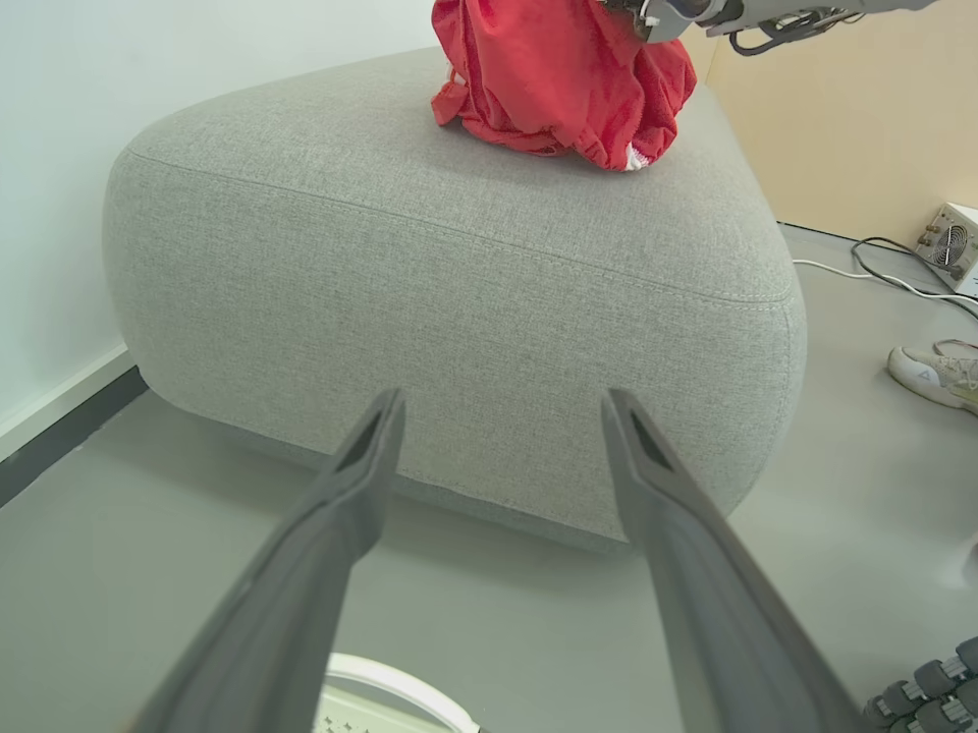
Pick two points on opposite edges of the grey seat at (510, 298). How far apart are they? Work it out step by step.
Real size ~ 51.0 cm
Opposite edges: (104, 239), (804, 342)
Size in pixels = sqrt((804 - 104)**2 + (342 - 239)**2) = 708 px
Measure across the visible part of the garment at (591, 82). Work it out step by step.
Real size ~ 17.0 cm
Opposite edges: (445, 52), (683, 101)
Size in pixels = sqrt((683 - 445)**2 + (101 - 52)**2) = 243 px
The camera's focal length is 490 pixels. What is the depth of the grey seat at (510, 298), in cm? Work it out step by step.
Depth = focal length * real size / size in pixels = 490 * 51.0 / 708 = 35.3 cm
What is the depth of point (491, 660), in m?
0.424
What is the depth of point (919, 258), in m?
1.319
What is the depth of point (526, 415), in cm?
35.1
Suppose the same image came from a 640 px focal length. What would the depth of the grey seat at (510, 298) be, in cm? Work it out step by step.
Depth = focal length * real size / size in pixels = 640 * 51.0 / 708 = 46.1 cm
